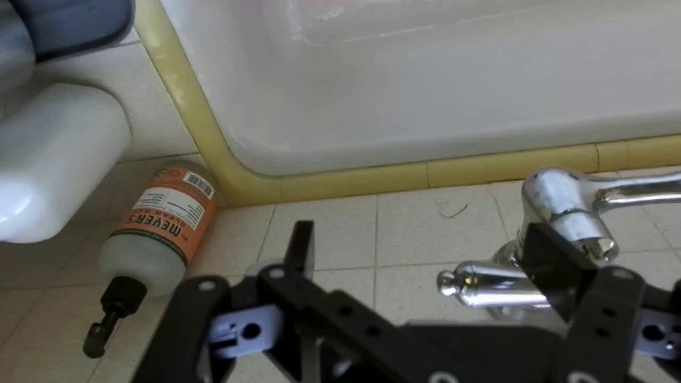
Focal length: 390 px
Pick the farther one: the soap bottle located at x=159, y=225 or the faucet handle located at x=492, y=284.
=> The soap bottle.
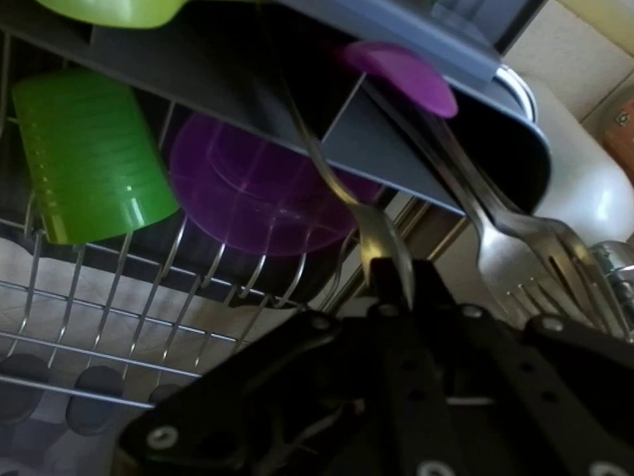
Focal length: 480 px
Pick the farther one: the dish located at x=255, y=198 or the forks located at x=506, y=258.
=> The dish.
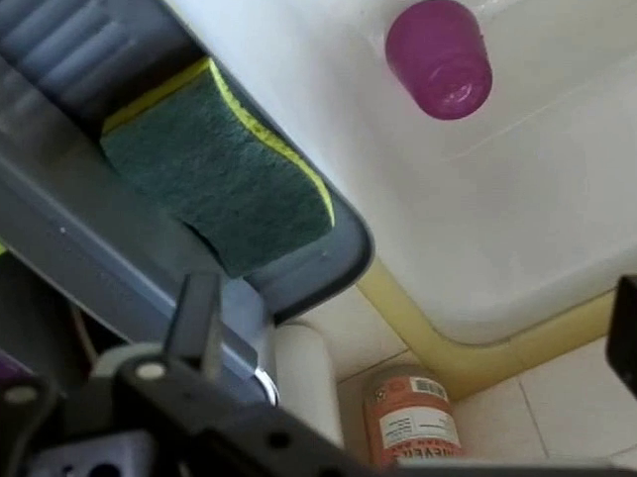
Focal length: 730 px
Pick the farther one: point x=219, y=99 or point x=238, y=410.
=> Point x=219, y=99.
